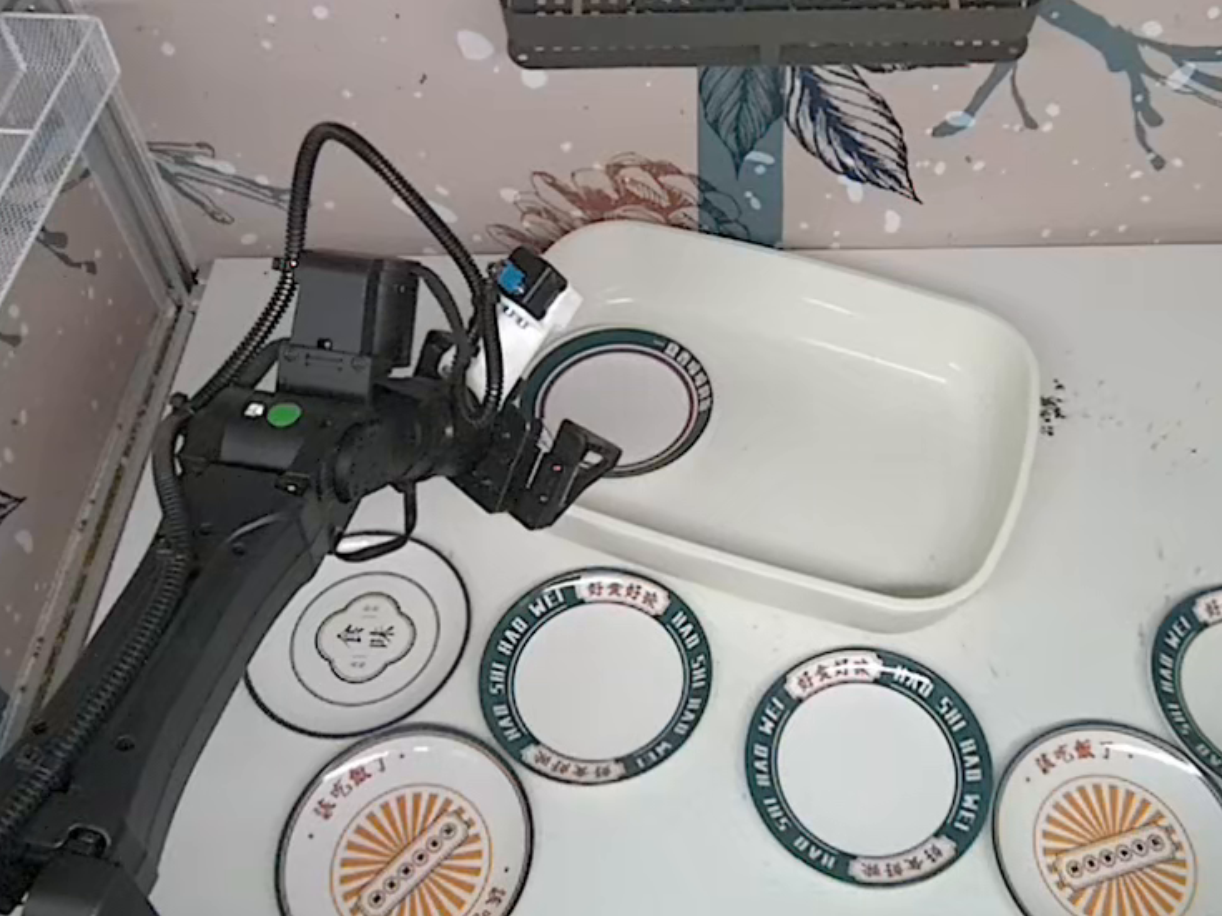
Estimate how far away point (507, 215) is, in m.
1.235
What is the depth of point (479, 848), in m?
0.857
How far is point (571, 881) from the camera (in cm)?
84.7
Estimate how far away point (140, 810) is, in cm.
44.8
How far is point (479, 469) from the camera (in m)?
0.720
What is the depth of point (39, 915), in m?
0.402
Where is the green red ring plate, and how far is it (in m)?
(682, 359), 1.130 m
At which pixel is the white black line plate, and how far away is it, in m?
(363, 644), 0.964 m
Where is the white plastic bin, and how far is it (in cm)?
(872, 458), 106.6 cm
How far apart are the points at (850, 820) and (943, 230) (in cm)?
62.5
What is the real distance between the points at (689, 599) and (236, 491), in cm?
50.2
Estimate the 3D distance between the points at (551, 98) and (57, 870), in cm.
83.9
